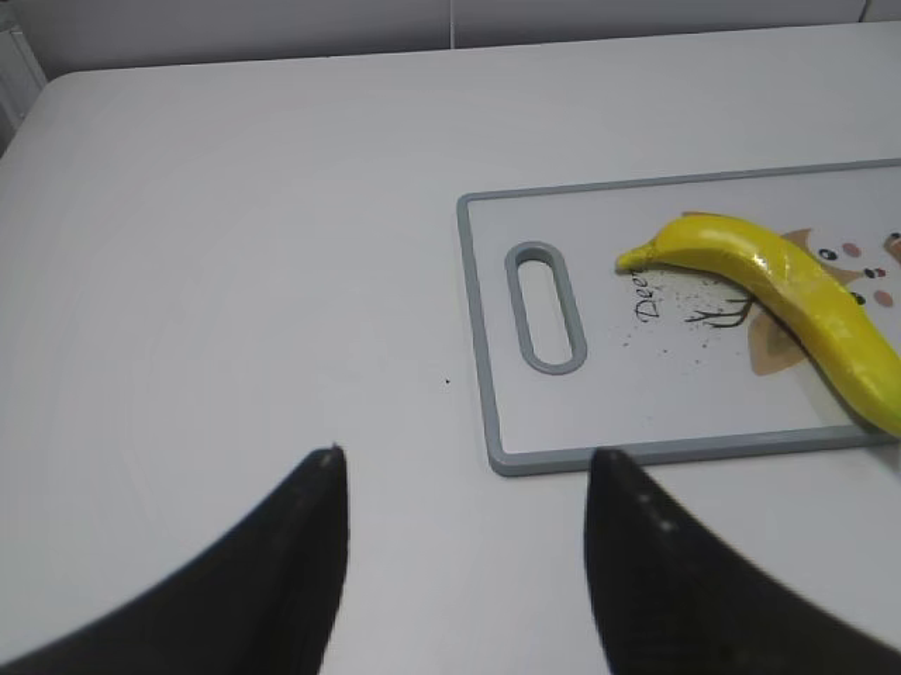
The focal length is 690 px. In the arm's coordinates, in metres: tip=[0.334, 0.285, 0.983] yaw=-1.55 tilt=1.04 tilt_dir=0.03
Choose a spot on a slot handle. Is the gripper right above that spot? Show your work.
Slot handle: at (545, 308)
Where the gripper would land: below the picture
Error right in the picture ≈ 0.050 m
Error up in the picture ≈ 0.233 m
Picture right, in the arm's axes = (cos(yaw), sin(yaw)) = (cos(-1.55), sin(-1.55)) = (0.021, -1.000)
Picture up, in the arm's axes = (-sin(yaw), cos(yaw)) = (1.000, 0.021)
Move = error right × picture right + error up × picture up = 0.050 × (0.021, -1.000) + 0.233 × (1.000, 0.021) = (0.234, -0.045) m
New position = tip + move = (0.334, 0.285) + (0.234, -0.045) = (0.568, 0.240) m
Length of the move = √(0.234² + (-0.045)²) = 0.238 m
Lined up (within 0.02 m)? 0.238 ≥ 0.02, so no
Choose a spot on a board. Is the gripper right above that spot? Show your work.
Board: at (486, 353)
Where the gripper would land: below the picture
Error right in the picture ≈ 0.011 m
Error up in the picture ≈ 0.198 m
Picture right, in the arm's axes = (cos(yaw), sin(yaw)) = (cos(-1.55), sin(-1.55)) = (0.021, -1.000)
Picture up, in the arm's axes = (-sin(yaw), cos(yaw)) = (1.000, 0.021)
Move = error right × picture right + error up × picture up = 0.011 × (0.021, -1.000) + 0.198 × (1.000, 0.021) = (0.198, -0.007) m
New position = tip + move = (0.334, 0.285) + (0.198, -0.007) = (0.532, 0.278) m
Length of the move = √(0.198² + (-0.007)²) = 0.198 m
Lined up (within 0.02 m)? 0.198 ≥ 0.02, so no
